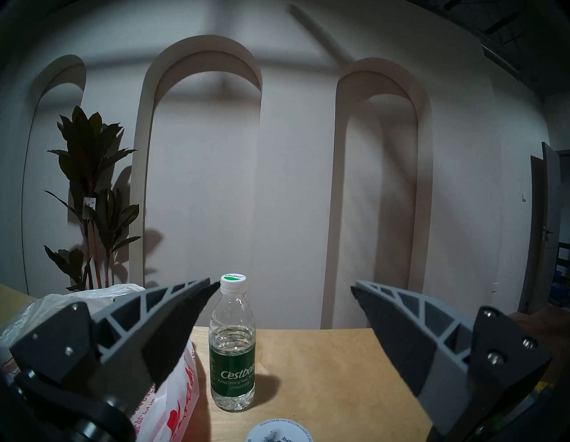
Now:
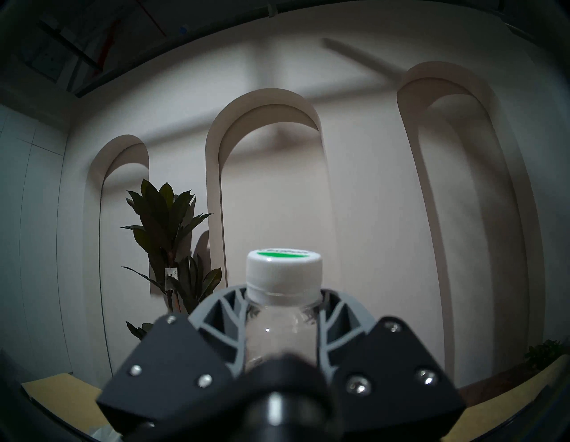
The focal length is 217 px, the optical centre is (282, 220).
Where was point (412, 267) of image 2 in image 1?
[309, 233]
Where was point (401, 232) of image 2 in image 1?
[307, 202]
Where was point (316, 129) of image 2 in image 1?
[258, 89]
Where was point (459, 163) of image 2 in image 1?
[375, 157]
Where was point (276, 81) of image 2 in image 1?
[232, 32]
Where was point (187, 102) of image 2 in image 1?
[138, 30]
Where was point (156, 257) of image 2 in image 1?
[76, 185]
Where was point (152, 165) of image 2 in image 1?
[88, 90]
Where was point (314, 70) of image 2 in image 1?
[271, 32]
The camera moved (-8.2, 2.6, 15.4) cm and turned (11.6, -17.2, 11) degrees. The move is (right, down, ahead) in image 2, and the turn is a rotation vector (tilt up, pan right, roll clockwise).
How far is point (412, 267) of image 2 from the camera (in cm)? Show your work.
Match in image 1: (309, 233)
Lens distortion: too large to triangulate
Depth by eye ~ 110.7 cm
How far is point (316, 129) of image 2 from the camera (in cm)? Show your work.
Match in image 1: (258, 89)
Lens distortion: too large to triangulate
Depth by eye ~ 153.5 cm
